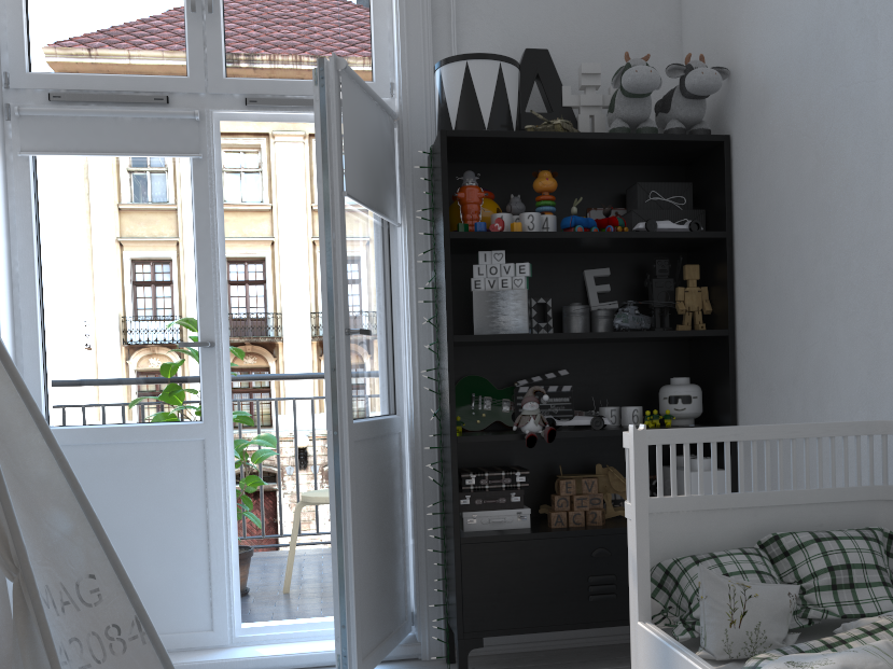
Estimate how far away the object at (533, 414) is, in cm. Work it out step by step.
Opposite edges: (533, 387), (533, 448)
Physical size ≈ 18.4 cm
Size in the image = 448 − 387 = 61 px
Focal length ≈ 960 px
Depth = focal length × physical size ÷ size in the image = 960 × 18.4 ÷ 61 = 289.6 cm
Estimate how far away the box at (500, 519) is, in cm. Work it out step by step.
Opposite edges: (462, 520), (530, 518)
Physical size ≈ 21.6 cm
Size in the image = √((530 − 462)² + (520 − 518)²) = 68 px
Depth = focal length × physical size ÷ size in the image = 960 × 21.6 ÷ 68 = 304.9 cm
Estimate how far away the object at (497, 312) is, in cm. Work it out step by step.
Opposite edges: (473, 312), (528, 312)
Physical size ≈ 17.2 cm
Size in the image = 528 − 473 = 55 px
Depth = focal length × physical size ÷ size in the image = 960 × 17.2 ÷ 55 = 300.2 cm
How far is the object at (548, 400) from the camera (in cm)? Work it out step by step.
Opposite edges: (513, 397), (571, 397)
Physical size ≈ 19.4 cm
Size in the image = 571 − 513 = 58 px
Depth = focal length × physical size ÷ size in the image = 960 × 19.4 ÷ 58 = 321.1 cm
